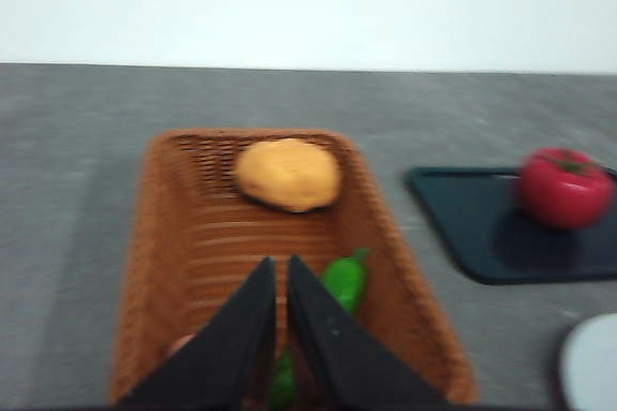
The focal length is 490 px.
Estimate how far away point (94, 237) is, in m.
0.422
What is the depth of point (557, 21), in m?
0.811
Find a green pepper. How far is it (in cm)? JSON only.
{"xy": [343, 277], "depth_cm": 34.7}
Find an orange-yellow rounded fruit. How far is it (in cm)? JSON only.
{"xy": [289, 174], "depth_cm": 41.7}
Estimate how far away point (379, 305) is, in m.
0.347
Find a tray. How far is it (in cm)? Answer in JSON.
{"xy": [201, 236], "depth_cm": 42.1}
